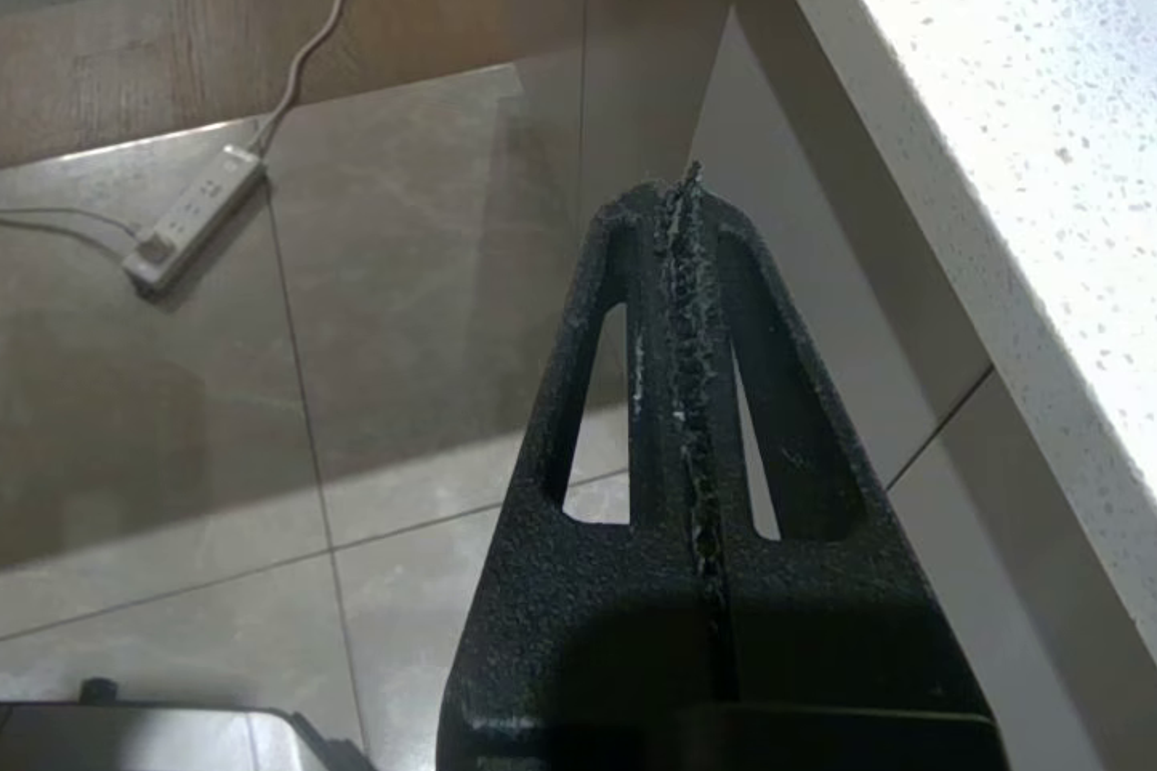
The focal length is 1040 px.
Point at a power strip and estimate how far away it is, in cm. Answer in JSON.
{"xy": [169, 242], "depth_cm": 122.6}
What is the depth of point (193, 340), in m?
1.202
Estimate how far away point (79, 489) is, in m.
1.112
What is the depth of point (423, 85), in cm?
140.0
